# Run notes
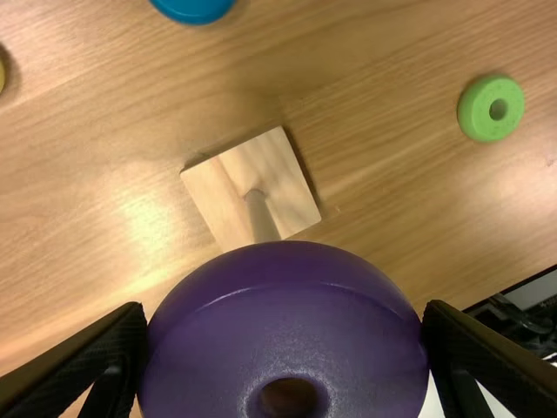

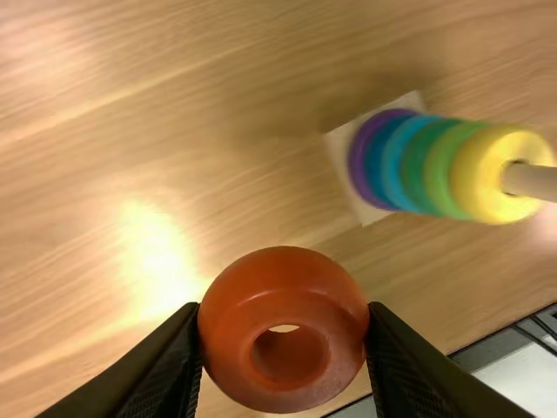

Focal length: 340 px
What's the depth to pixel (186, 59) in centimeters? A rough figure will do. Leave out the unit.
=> 25
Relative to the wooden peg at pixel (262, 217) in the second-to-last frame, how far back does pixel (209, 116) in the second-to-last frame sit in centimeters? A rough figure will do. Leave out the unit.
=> 5
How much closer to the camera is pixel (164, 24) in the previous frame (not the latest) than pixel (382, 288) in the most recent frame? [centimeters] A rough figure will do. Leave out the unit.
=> 9
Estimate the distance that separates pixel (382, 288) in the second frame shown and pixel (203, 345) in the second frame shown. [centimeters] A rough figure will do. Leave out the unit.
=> 27
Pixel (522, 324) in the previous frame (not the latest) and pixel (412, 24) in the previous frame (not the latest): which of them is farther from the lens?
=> pixel (522, 324) in the previous frame (not the latest)
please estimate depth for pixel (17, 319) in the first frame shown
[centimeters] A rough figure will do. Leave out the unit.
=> 28
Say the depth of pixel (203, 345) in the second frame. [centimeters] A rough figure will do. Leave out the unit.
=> 8
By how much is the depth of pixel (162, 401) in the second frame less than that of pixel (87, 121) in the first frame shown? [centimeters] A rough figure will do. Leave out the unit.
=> 18
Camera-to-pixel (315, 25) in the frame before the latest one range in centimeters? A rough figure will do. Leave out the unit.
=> 25
